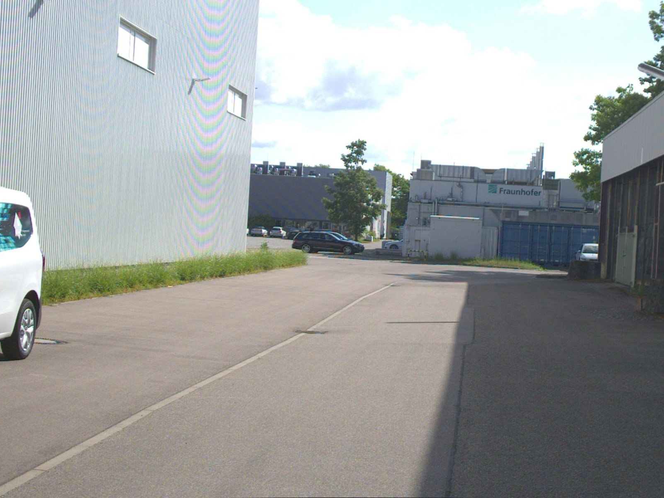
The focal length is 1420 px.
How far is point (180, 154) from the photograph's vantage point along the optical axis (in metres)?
43.2

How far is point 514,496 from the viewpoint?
846 centimetres

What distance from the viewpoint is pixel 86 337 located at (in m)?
18.5

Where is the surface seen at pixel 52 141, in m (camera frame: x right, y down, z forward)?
(-6.02, -2.30, 30.65)

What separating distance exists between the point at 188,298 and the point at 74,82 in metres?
6.70

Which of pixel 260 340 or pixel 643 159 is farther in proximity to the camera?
pixel 643 159

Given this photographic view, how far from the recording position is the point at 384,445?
10406 mm

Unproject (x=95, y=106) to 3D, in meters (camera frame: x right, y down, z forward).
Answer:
(-5.60, -3.36, 33.77)

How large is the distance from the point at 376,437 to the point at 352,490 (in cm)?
214

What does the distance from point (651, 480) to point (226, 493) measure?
2746 millimetres

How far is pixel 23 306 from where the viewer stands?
47.6ft

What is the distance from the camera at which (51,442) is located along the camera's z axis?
1008 cm

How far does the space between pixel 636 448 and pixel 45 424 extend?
4.45 meters

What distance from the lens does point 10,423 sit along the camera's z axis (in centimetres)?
1070

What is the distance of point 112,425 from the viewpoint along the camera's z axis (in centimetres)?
1098

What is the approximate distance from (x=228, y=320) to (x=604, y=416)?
39.7 ft

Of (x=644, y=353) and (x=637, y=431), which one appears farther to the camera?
(x=644, y=353)

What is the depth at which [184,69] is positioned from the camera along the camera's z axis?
141 ft

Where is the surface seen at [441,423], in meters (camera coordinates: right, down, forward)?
(0.89, 1.40, 11.52)

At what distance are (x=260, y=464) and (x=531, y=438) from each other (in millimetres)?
2431

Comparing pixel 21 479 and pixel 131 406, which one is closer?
pixel 21 479

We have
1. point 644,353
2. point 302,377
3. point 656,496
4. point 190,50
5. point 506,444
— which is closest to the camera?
point 656,496

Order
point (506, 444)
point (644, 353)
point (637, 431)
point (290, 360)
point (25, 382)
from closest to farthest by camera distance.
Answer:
point (506, 444)
point (637, 431)
point (25, 382)
point (290, 360)
point (644, 353)
